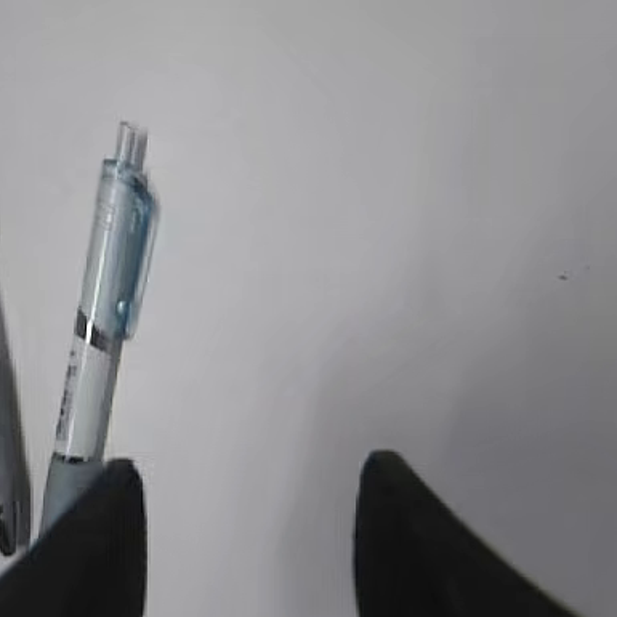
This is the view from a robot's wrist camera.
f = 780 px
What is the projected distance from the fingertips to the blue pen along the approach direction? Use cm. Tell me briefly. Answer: Looks like 10.1 cm.
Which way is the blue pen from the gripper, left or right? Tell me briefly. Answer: left
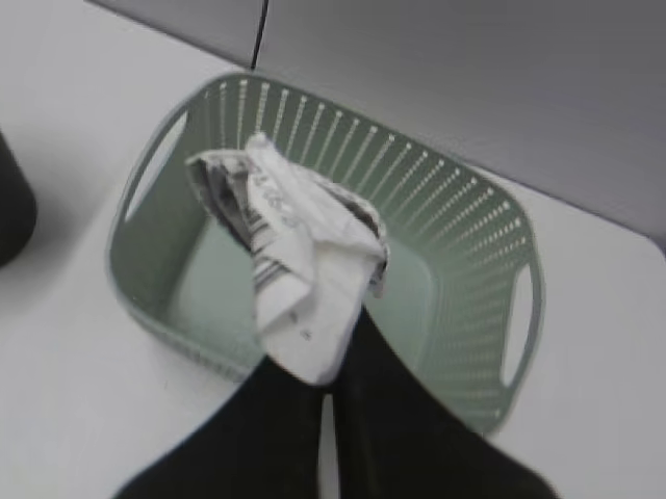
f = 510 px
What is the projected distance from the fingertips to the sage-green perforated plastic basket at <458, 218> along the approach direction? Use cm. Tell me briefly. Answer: Looks like 19.6 cm.
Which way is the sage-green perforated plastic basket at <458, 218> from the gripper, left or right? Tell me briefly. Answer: right
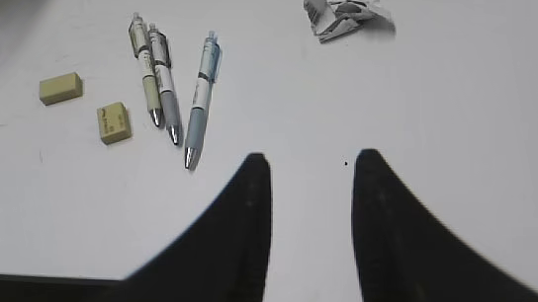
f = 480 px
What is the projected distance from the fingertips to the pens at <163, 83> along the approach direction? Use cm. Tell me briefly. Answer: Looks like 28.0 cm.
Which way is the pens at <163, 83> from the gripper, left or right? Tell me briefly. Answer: left
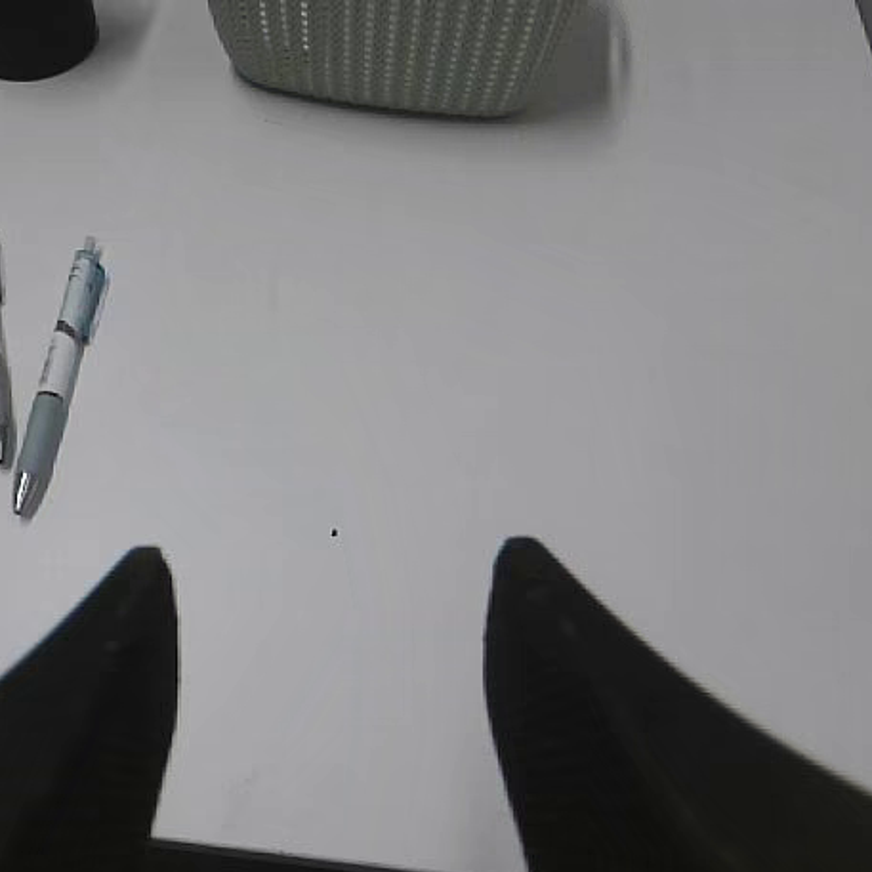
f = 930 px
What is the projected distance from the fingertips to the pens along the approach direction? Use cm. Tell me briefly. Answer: Looks like 26.5 cm.
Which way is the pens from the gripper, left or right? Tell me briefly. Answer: left
